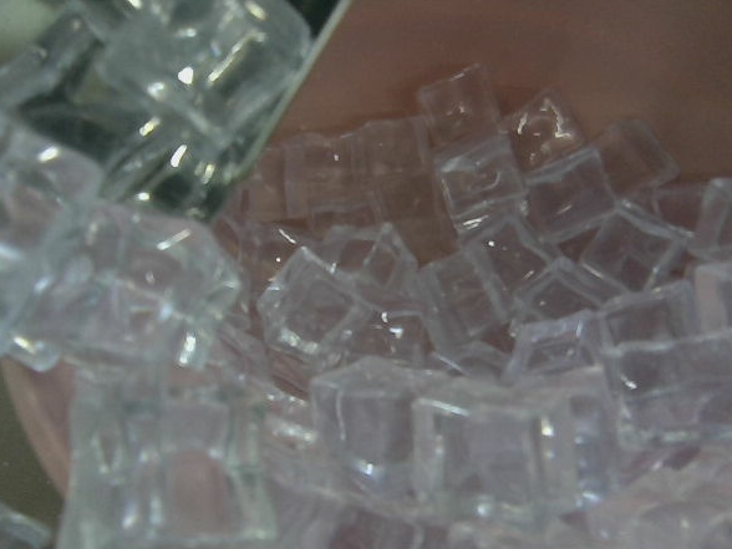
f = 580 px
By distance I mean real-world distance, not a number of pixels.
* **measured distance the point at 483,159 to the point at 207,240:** 0.103 m
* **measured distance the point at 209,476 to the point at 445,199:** 0.122 m
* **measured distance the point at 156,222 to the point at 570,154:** 0.139 m
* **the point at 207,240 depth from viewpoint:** 0.130 m
